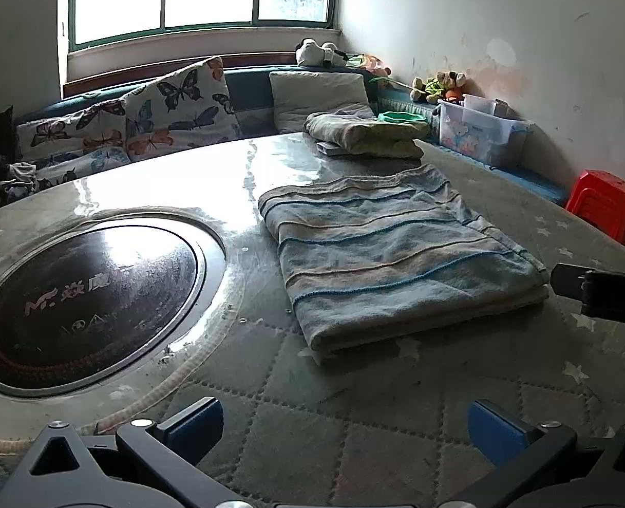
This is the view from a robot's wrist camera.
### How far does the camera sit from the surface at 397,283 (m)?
Around 0.26 m.

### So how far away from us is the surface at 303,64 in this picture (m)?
Around 2.15 m.

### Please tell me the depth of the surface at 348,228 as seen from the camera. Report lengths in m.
Around 0.32 m.

